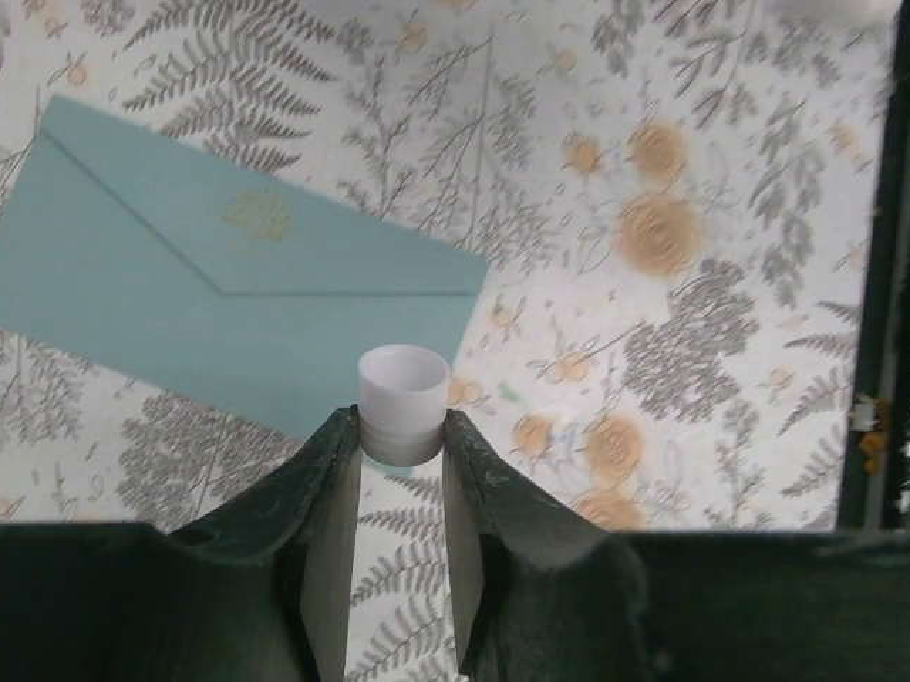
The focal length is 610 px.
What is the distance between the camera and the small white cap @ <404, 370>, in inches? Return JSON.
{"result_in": 5.2}
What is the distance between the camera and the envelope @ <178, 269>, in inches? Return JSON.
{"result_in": 11.2}
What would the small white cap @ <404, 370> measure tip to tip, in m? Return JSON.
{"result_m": 0.027}
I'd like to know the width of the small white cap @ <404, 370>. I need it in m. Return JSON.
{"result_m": 0.019}
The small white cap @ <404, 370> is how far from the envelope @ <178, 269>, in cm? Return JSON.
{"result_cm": 19.0}
